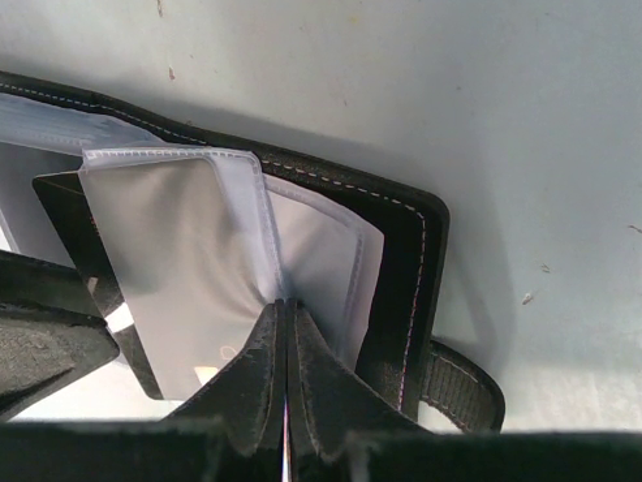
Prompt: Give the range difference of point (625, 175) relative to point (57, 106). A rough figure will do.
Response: approximately -6 cm

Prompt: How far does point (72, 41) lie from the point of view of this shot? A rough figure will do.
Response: approximately 14 cm

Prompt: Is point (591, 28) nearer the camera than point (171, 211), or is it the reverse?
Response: point (591, 28)

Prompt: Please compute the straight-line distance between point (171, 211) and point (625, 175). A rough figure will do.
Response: approximately 10 cm

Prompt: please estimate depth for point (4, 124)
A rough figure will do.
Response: approximately 15 cm

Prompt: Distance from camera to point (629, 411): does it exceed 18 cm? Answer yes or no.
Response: no

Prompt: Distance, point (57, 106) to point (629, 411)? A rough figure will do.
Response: approximately 16 cm

